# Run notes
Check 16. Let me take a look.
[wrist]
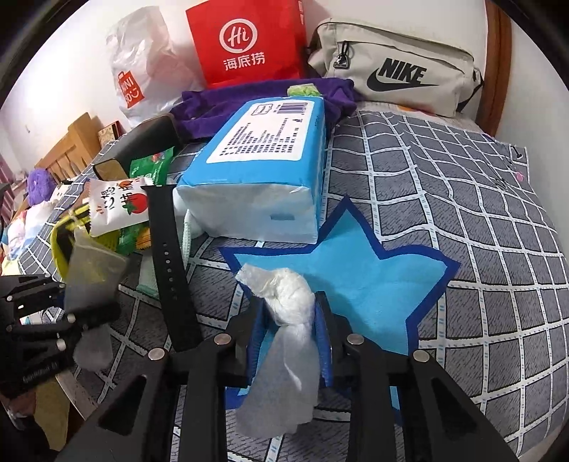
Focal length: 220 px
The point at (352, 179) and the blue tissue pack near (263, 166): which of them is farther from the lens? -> point at (352, 179)
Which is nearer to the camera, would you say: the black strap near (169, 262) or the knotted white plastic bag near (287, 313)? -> knotted white plastic bag
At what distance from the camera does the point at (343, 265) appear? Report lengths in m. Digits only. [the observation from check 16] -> 0.14
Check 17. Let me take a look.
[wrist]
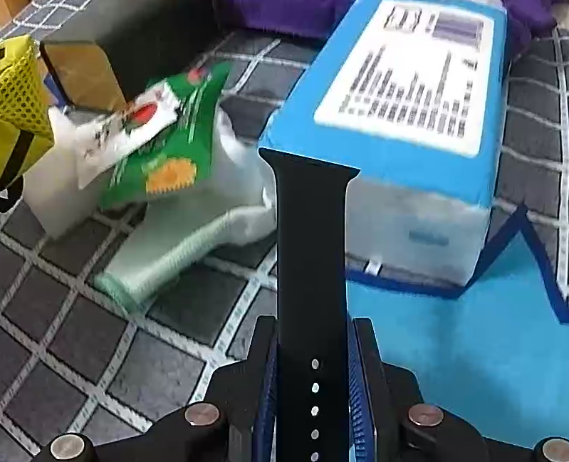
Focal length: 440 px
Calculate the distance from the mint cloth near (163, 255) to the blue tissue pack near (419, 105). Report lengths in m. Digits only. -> 0.12
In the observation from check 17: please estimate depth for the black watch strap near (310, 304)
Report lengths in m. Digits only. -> 0.11
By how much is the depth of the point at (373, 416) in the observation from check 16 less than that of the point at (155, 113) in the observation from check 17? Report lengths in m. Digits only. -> 0.16
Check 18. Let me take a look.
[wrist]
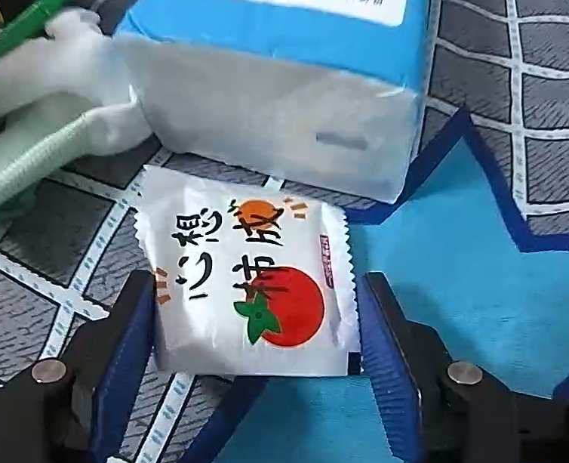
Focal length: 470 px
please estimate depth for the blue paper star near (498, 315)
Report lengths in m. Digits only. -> 0.13
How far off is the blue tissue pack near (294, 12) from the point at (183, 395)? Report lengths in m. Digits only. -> 0.11
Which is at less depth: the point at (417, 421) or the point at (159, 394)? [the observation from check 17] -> point at (417, 421)
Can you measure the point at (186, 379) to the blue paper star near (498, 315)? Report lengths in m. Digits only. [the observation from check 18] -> 0.09
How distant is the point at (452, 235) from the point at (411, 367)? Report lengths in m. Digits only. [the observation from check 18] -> 0.07
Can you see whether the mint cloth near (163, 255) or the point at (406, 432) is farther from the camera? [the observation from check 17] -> mint cloth near (163, 255)
